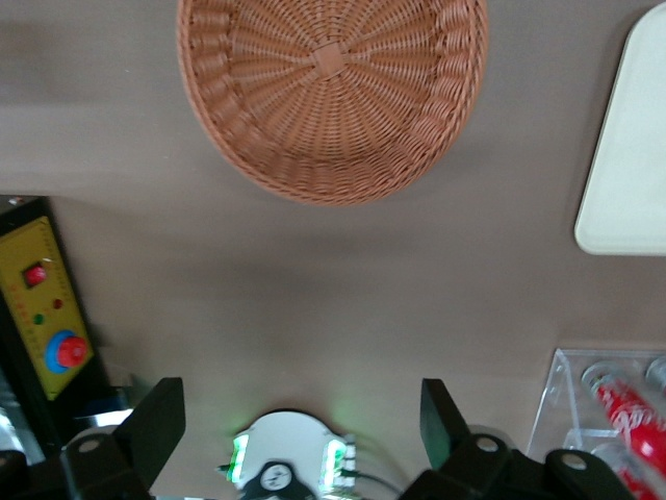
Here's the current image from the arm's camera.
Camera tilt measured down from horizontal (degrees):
64
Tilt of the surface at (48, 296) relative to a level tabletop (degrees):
86
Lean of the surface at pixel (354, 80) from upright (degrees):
88
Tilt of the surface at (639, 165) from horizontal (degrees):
1
